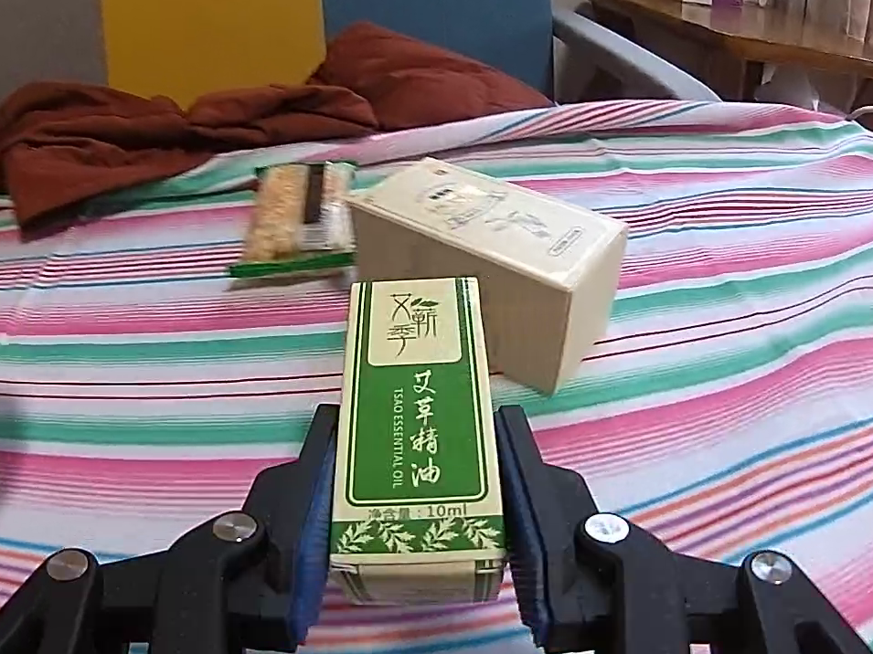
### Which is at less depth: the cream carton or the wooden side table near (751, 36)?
The cream carton.

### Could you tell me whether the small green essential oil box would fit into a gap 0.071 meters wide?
Yes.

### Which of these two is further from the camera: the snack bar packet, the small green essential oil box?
The snack bar packet.

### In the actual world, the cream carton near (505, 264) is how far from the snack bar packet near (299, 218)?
About 0.122 meters.

